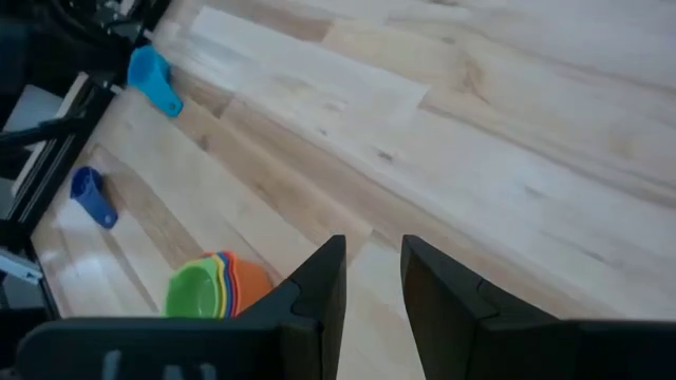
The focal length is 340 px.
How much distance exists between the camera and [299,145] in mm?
361

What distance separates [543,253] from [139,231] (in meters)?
0.468

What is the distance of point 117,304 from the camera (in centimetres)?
43.8

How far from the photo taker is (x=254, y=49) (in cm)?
44.2

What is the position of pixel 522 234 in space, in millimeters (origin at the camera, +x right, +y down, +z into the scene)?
(126, 29, 239)

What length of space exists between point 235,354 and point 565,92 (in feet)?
0.958

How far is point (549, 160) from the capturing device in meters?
0.243

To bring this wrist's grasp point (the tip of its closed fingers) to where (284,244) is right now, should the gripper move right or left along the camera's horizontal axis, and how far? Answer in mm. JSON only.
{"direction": "left", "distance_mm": 67}

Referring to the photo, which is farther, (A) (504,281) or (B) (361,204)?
(B) (361,204)

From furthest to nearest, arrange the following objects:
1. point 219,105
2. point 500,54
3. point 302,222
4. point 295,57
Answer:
1. point 219,105
2. point 295,57
3. point 302,222
4. point 500,54

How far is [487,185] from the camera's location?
25.9 cm

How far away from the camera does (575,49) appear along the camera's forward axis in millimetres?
255

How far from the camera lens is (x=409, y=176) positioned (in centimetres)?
29.2

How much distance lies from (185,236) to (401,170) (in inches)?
10.81

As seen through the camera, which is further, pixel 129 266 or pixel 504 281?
pixel 129 266

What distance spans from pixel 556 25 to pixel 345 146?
197 millimetres

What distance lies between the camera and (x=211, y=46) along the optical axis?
1.612ft

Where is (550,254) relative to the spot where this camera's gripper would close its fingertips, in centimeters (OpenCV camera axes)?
(12.8, 2.3, 11.8)

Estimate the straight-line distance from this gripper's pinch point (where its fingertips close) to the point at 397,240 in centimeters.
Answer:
17.7

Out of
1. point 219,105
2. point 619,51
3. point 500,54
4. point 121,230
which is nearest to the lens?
point 619,51

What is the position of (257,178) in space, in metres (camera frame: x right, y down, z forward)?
(-0.093, -0.016, 0.376)

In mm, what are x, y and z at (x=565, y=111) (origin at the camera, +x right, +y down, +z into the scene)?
(162, -59, 247)

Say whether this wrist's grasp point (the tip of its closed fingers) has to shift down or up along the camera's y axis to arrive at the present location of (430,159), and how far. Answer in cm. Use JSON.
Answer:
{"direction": "up", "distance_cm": 4.6}

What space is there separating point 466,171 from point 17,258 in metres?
0.700

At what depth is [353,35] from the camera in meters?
0.367

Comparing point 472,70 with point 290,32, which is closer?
point 472,70

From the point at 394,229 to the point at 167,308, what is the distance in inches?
8.21
